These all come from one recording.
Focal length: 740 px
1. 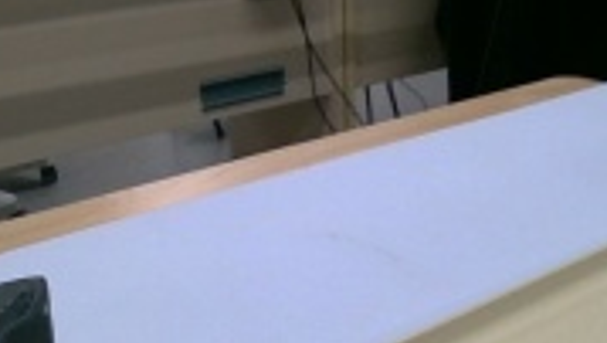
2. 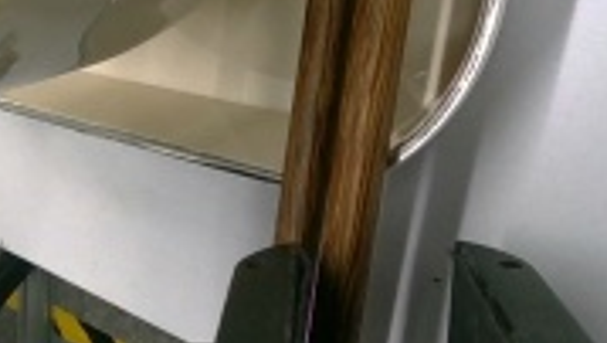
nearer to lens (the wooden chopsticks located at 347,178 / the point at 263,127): The wooden chopsticks located at 347,178
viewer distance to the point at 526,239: 11 centimetres
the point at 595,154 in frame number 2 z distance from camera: 11 centimetres
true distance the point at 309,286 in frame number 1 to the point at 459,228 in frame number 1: 10 centimetres
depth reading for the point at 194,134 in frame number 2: 13 centimetres
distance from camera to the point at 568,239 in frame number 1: 38 centimetres
